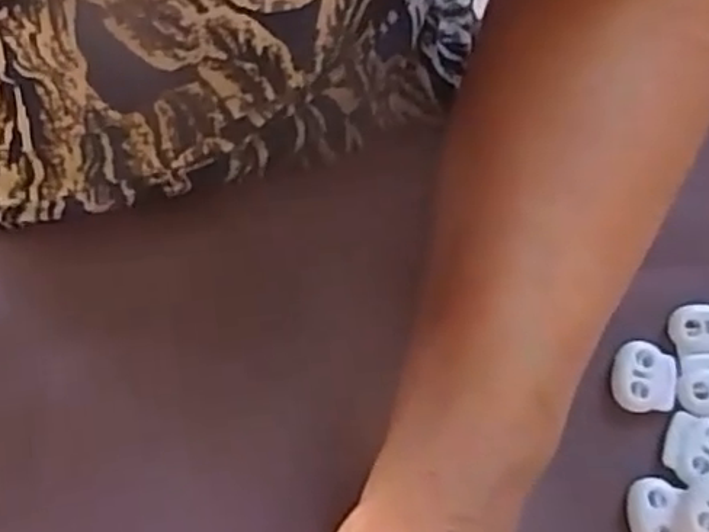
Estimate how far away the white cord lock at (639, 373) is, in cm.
26.7
